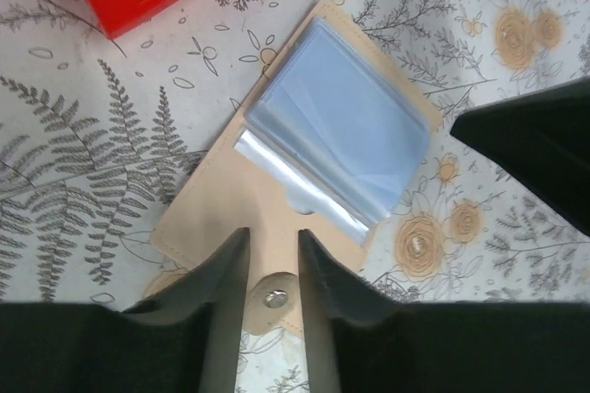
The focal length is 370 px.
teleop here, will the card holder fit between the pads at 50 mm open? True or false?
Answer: False.
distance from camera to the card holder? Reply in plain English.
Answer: Around 207 mm.
